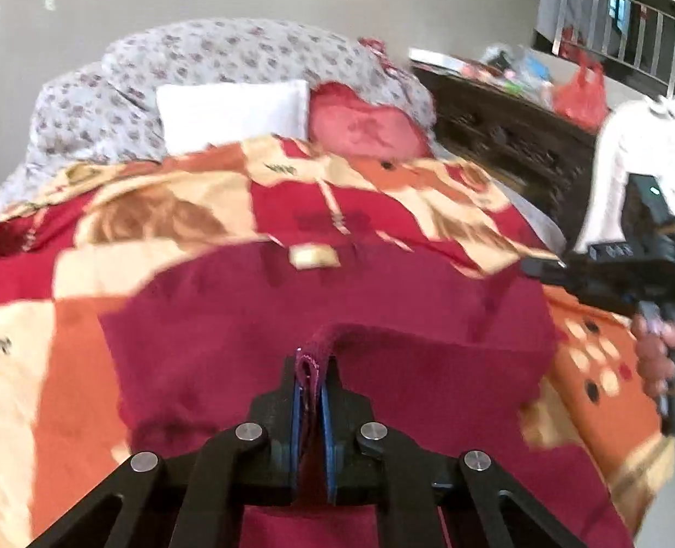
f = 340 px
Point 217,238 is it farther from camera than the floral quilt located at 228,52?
No

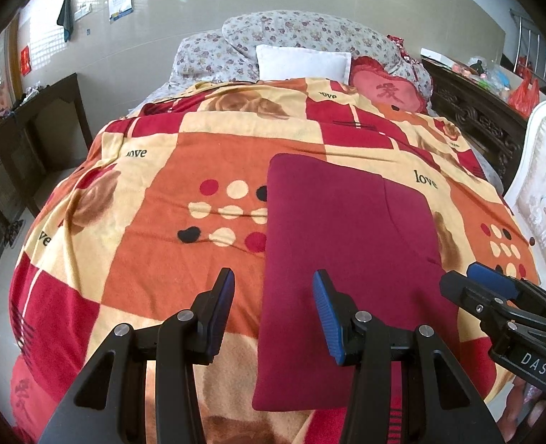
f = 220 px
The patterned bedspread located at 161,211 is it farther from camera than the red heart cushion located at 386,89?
No

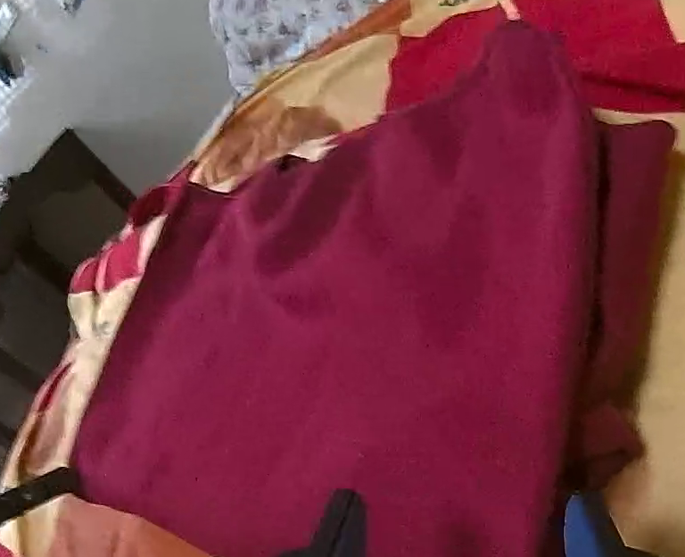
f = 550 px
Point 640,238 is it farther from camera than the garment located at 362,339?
No

